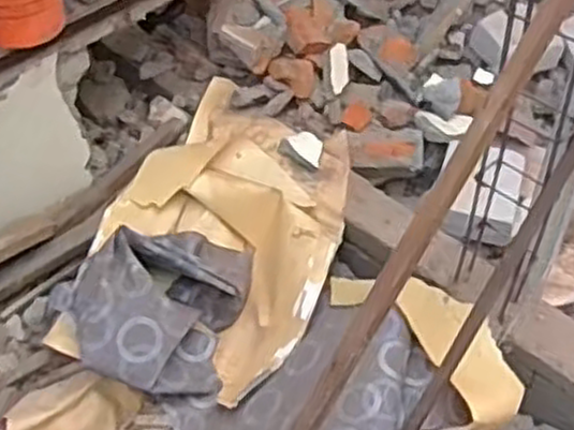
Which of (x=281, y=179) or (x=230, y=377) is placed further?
(x=281, y=179)

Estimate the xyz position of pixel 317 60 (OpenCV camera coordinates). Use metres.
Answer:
(0.081, -0.414, 2.121)

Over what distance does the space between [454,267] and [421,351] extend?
0.215m

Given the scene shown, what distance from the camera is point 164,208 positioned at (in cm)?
197.3

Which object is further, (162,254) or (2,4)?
(162,254)

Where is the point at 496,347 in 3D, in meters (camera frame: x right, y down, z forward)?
(0.420, 0.266, 1.598)

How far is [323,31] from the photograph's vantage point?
2139 millimetres

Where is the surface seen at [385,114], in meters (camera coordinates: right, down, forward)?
(0.270, -0.275, 2.157)

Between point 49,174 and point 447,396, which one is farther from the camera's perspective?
point 49,174

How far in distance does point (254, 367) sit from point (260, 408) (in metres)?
0.110

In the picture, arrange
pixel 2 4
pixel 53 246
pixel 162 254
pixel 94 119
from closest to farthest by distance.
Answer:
pixel 2 4
pixel 162 254
pixel 53 246
pixel 94 119

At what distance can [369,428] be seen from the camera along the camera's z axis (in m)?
1.464

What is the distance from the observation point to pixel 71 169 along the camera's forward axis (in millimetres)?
1948

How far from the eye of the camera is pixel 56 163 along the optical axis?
1891mm

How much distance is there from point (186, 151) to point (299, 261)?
0.448 meters

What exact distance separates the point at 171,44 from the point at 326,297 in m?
0.916

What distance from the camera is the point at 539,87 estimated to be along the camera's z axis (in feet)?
7.631

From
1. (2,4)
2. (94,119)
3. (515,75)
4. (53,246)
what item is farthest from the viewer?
(94,119)

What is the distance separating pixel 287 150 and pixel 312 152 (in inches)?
2.85

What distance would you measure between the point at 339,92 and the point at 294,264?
562 mm

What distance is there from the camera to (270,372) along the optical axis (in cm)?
170.5

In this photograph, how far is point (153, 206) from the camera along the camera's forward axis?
197.2cm

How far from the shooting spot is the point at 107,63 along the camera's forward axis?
2263 millimetres
